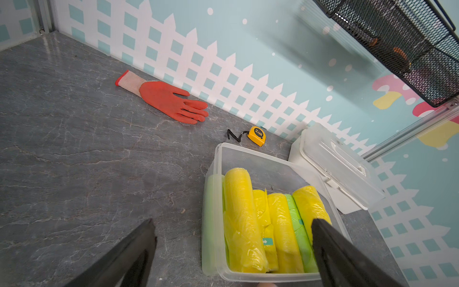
Question: For an observer way out past the thin yellow roll near (262,208) and the yellow tape measure near (256,132), facing the camera, which would be the foreground object, the thin yellow roll near (262,208) or the yellow tape measure near (256,132)?
Answer: The yellow tape measure.

Question: Viewing this photo on a small screen that starts at the top and scrolls down, which of the yellow tape measure near (256,132) or the thin yellow roll near (262,208) comes into view first?
Answer: The yellow tape measure.

Question: Which direction, left or right, do you sweep the thin yellow roll near (262,208) to get it farther from the gripper, as the camera sees it?
Answer: Right.

Question: Which fits the blank to make this false, closer to or farther from: 'the thin yellow roll near (262,208) is ___ the camera than the yellow tape measure near (256,132)'?
Answer: Farther from.

